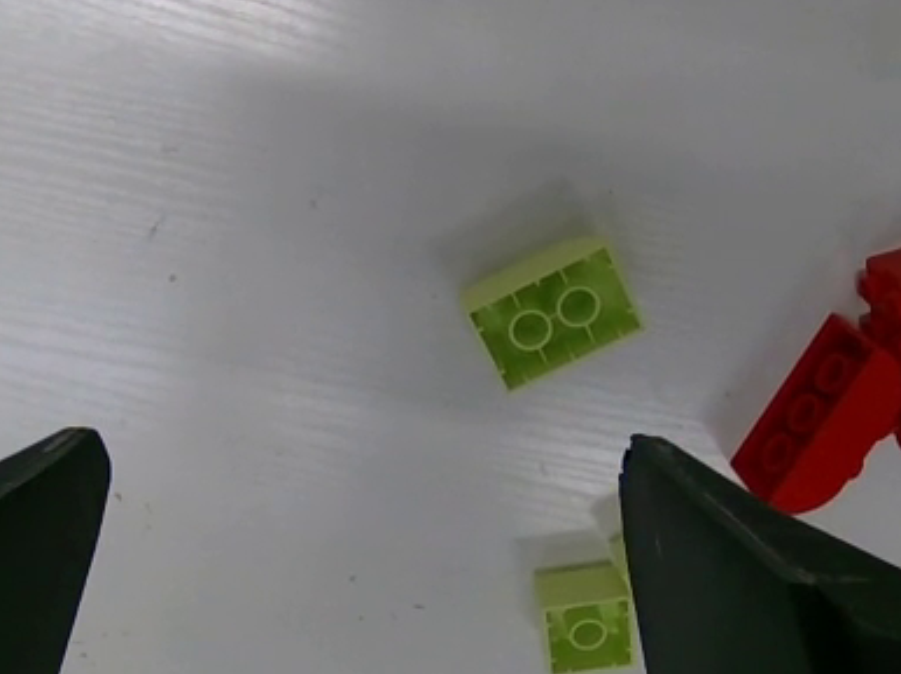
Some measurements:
can u tell if the lime green brick seen at (x=554, y=309) is left or right of gripper
Answer: Right.
How far should the end effector advance along its axis to be level with the lime green brick seen at (x=554, y=309)? Use cm. Round it. Spell it out.
Answer: Eleven centimetres.
